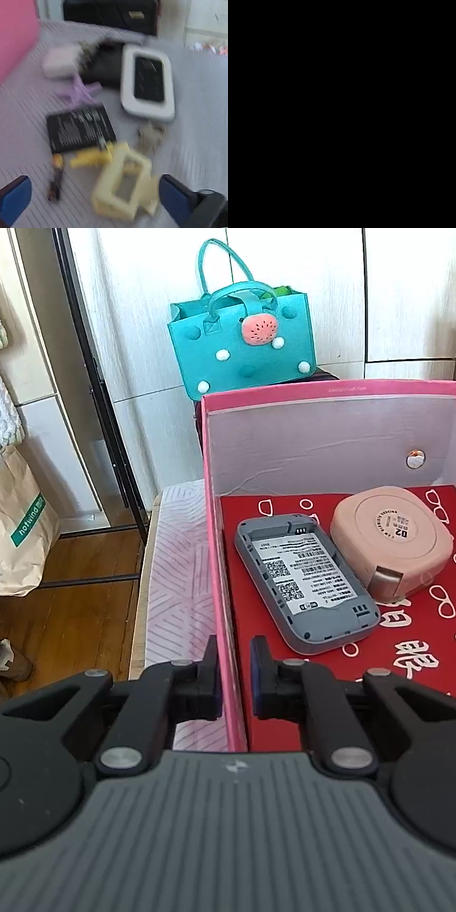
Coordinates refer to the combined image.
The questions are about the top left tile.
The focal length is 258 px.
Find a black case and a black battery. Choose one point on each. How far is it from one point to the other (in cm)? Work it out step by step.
Black case: at (112, 9), depth ≈ 87.7 cm
Black battery: at (81, 128), depth ≈ 25.9 cm
Difference across the image ≈ 42.6 cm
Depth difference = 87.7 - 25.9 = 61.8 cm
Straight-line distance = sqrt(difference across the image^2 + depth difference^2) = sqrt(42.6^2 + 61.8^2) = 75.1 cm
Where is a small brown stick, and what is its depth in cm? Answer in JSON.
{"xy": [57, 176], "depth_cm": 22.6}
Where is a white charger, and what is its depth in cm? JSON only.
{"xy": [60, 63], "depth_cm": 30.8}
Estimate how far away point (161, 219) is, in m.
0.20
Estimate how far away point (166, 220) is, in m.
0.20
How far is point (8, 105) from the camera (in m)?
0.29
